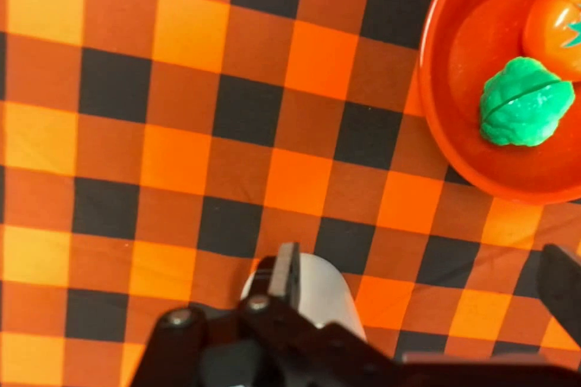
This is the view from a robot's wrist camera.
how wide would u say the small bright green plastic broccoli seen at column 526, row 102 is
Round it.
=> 5 cm
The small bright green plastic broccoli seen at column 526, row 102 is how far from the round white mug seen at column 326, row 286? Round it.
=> 16 cm
